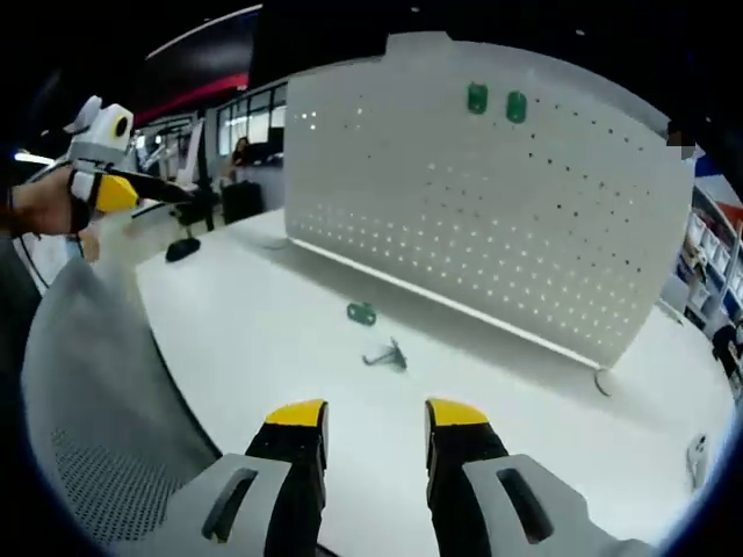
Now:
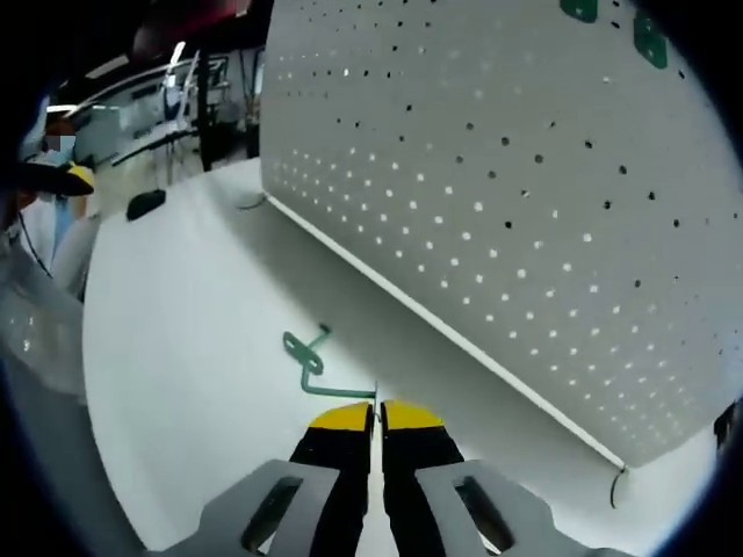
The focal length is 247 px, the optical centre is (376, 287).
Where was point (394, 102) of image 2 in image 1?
[389, 173]
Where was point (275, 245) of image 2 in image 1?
[315, 268]
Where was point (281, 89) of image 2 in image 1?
[305, 161]
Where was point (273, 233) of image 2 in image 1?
[310, 262]
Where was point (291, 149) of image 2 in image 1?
[317, 203]
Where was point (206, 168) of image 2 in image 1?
[209, 225]
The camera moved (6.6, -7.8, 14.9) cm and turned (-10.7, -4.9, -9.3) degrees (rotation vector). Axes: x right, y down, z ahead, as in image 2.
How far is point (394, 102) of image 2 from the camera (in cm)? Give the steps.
Match in image 1: (389, 173)
Lens distortion: too large to triangulate
Estimated depth ≈ 15.4 cm
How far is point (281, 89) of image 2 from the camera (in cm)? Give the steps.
Match in image 1: (305, 161)
Lens distortion: too large to triangulate
Estimated depth ≈ 22.2 cm
